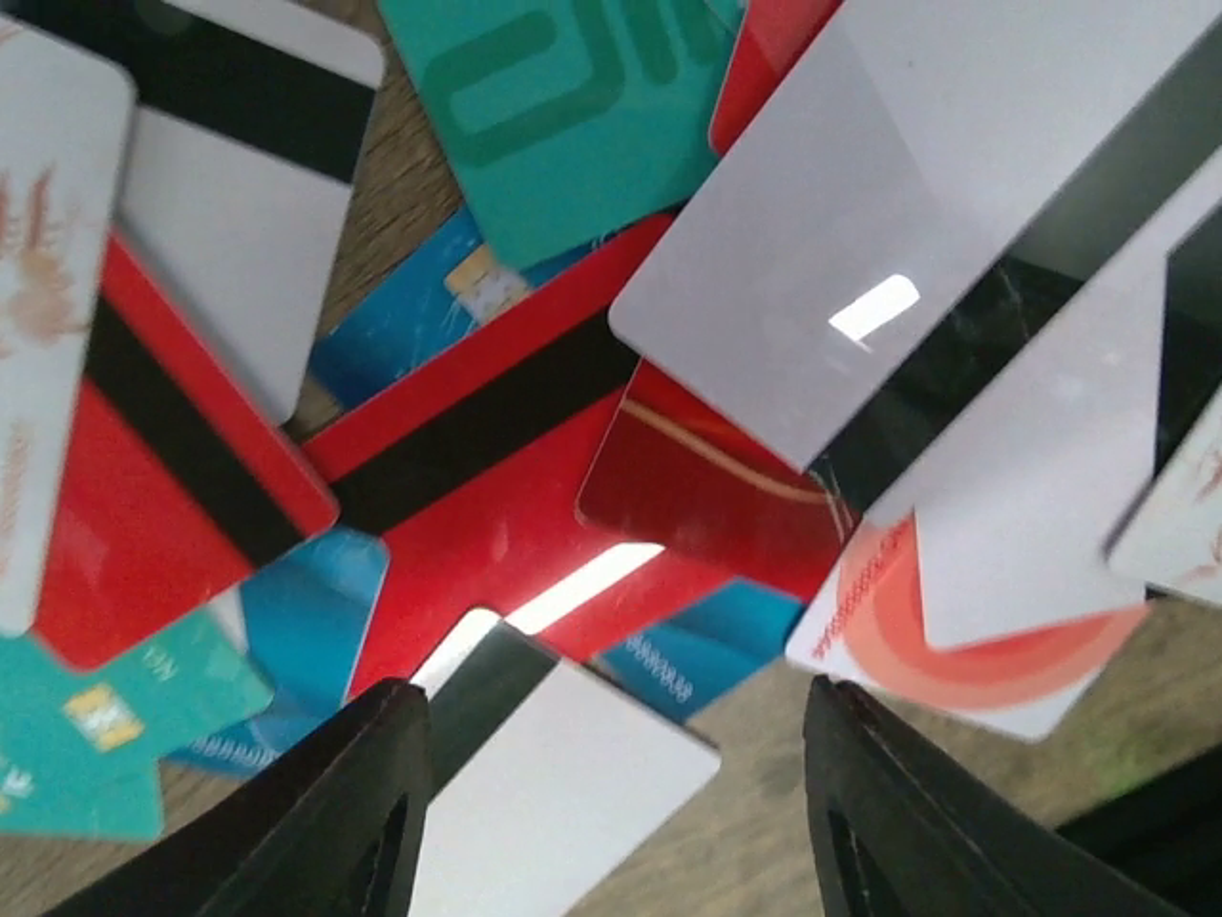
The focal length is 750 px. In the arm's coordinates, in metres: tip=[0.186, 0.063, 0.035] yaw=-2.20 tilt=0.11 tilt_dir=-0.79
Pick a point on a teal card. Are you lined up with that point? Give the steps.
Teal card: at (569, 106)
Where the gripper would land: (616, 618)
Error right in the picture ≈ -0.005 m
Error up in the picture ≈ 0.075 m
Picture right, in the arm's axes = (cos(yaw), sin(yaw)) = (cos(-2.20), sin(-2.20)) = (-0.589, -0.808)
Picture up, in the arm's axes = (-sin(yaw), cos(yaw)) = (0.808, -0.589)
Move = error right · picture right + error up · picture up = -0.005 · (-0.589, -0.808) + 0.075 · (0.808, -0.589) = (0.064, -0.040) m
Goal = tip + move = (0.186, 0.063) + (0.064, -0.040) = (0.250, 0.023) m
Distance to move = √(0.064² + (-0.040)²) = 0.075 m
Lined up (within 0.02 m)? 0.075 ≥ 0.02, so no
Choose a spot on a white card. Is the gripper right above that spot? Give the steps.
White card: at (888, 172)
Where the gripper would land: (616, 618)
Error right in the picture ≈ 0.035 m
Error up in the picture ≈ 0.068 m
Picture right, in the arm's axes = (cos(yaw), sin(yaw)) = (cos(-2.20), sin(-2.20)) = (-0.589, -0.808)
Picture up, in the arm's axes = (-sin(yaw), cos(yaw)) = (0.808, -0.589)
Move = error right · picture right + error up · picture up = 0.035 · (-0.589, -0.808) + 0.068 · (0.808, -0.589) = (0.034, -0.068) m
Goal = tip + move = (0.186, 0.063) + (0.034, -0.068) = (0.220, -0.005) m
Distance to move = √(0.034² + (-0.068)²) = 0.076 m
Lined up (within 0.02 m)? 0.076 ≥ 0.02, so no
